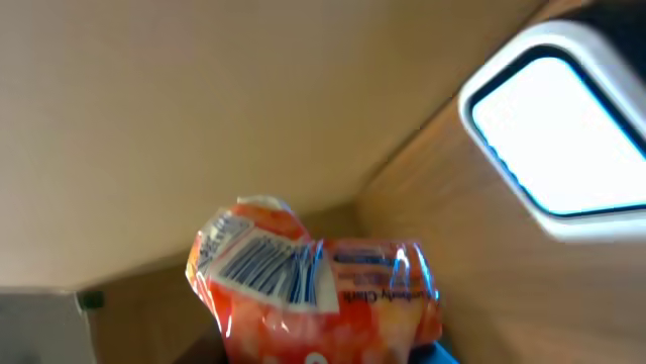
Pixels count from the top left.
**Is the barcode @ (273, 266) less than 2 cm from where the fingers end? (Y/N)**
N.

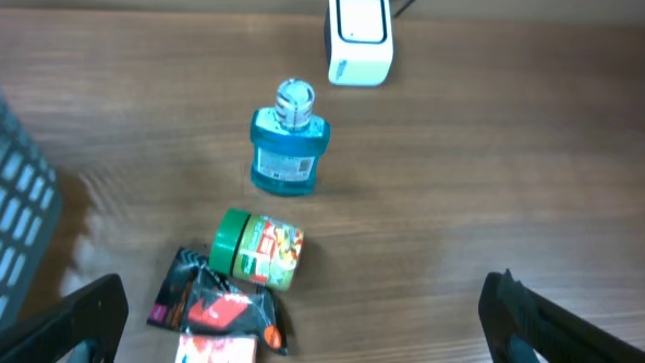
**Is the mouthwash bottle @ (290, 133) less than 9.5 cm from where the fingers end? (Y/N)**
N.

